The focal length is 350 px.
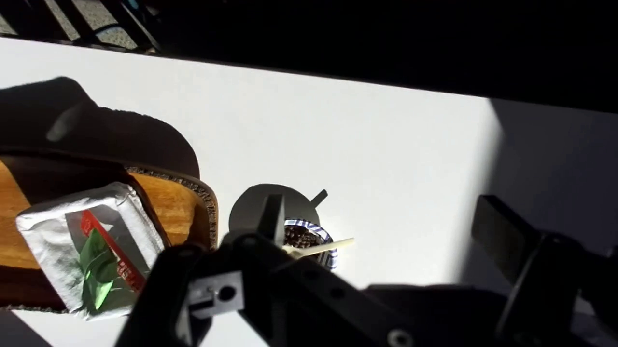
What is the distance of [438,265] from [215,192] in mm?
412

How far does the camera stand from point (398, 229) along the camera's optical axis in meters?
0.61

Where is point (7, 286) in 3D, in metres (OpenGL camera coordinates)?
(-0.476, -0.175, -0.556)

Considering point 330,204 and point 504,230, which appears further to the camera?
point 330,204

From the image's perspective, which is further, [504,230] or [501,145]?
[501,145]

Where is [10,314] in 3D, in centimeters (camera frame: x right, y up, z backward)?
(-51.9, -24.3, -61.5)

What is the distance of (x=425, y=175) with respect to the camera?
58.2cm

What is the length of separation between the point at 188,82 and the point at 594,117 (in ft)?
2.08

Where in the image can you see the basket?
(23,250)

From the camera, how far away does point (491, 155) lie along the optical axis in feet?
1.90

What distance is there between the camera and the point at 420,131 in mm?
558

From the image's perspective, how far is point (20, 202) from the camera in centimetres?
53.7

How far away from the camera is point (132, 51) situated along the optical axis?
50.3 centimetres

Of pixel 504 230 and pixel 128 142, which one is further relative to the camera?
pixel 128 142

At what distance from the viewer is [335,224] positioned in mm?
600

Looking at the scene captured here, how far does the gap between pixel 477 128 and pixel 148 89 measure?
50.5 cm

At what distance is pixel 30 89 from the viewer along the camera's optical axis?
1.660 ft

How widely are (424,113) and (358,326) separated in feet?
1.71
